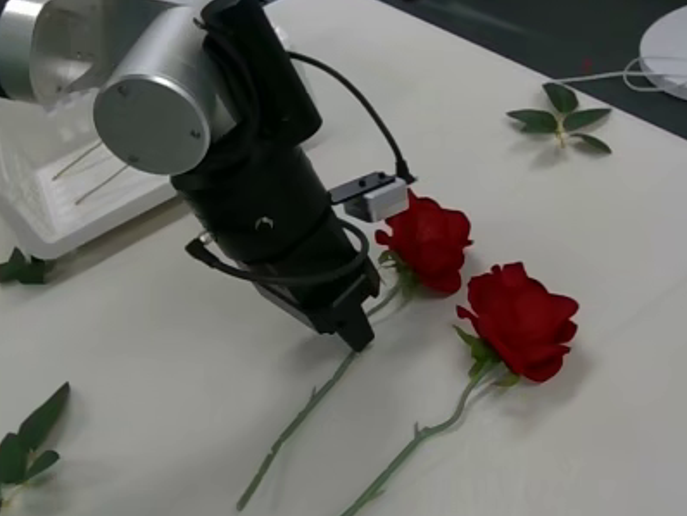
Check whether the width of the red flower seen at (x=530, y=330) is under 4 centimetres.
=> No
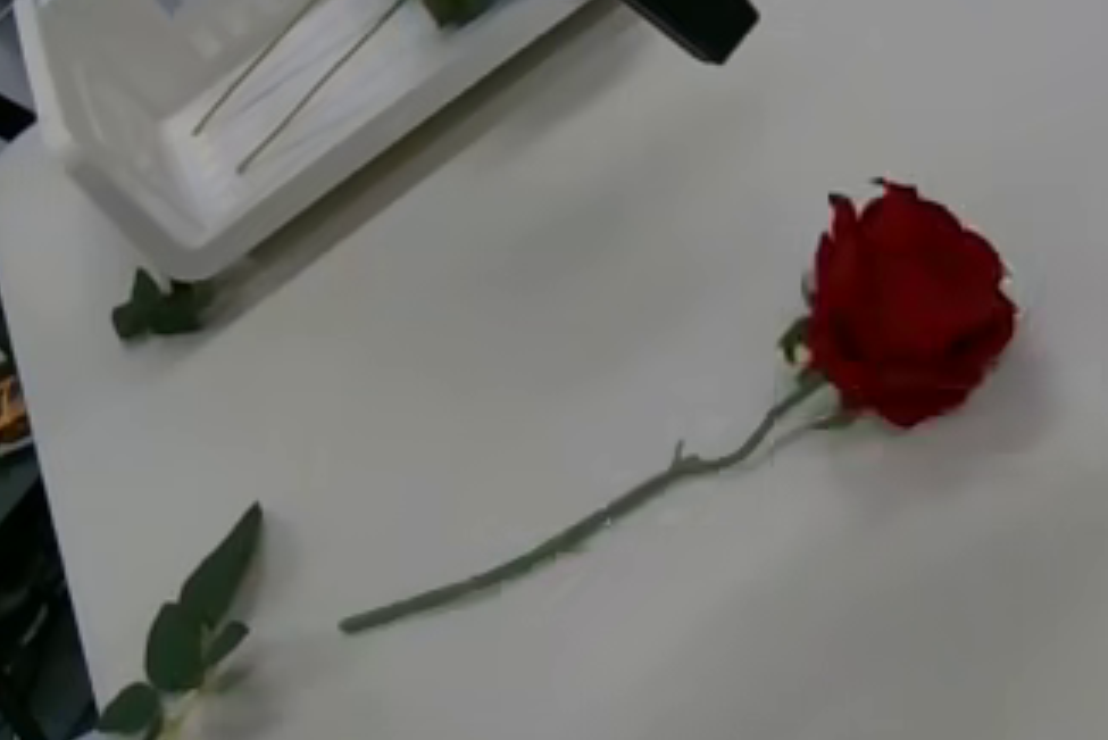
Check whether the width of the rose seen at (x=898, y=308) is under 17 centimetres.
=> Yes
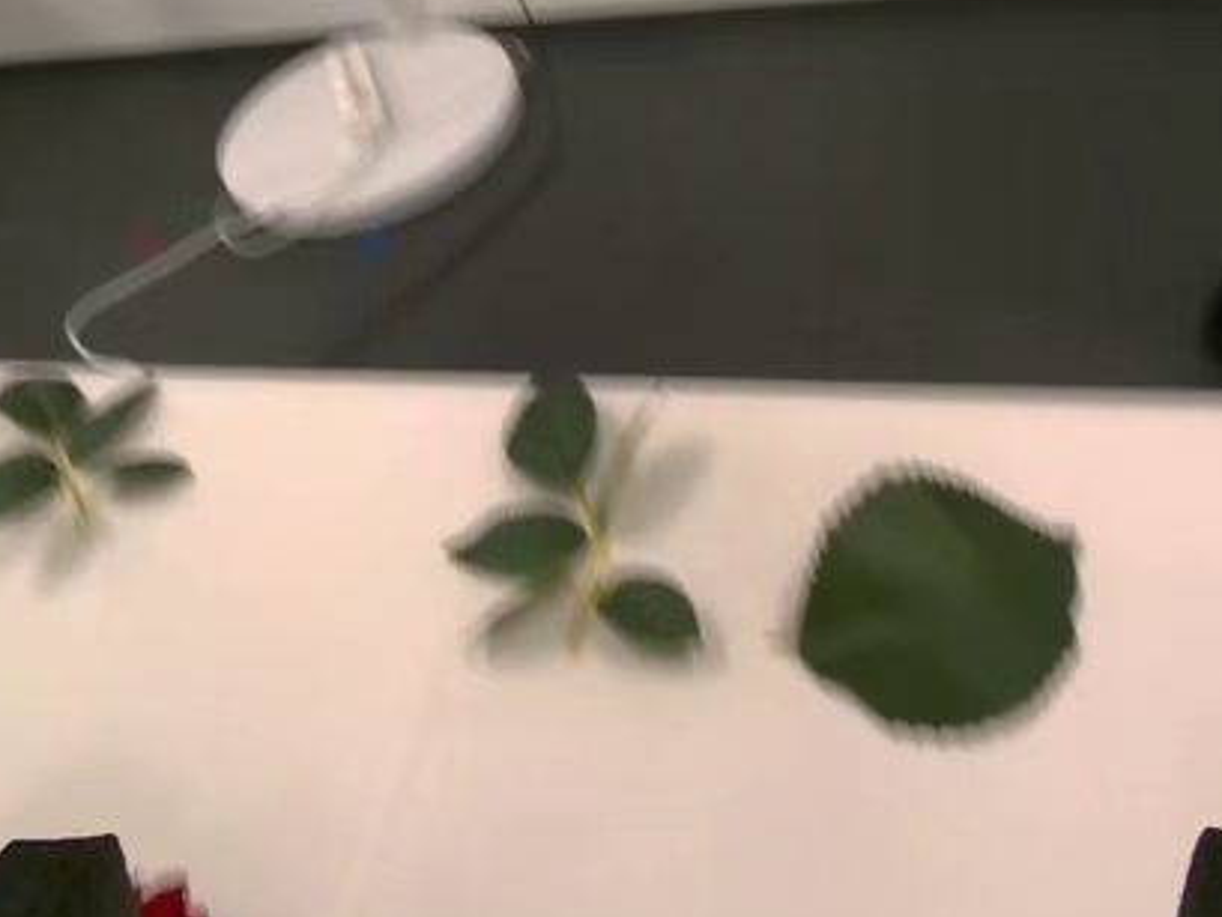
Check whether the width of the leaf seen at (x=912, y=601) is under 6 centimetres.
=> No
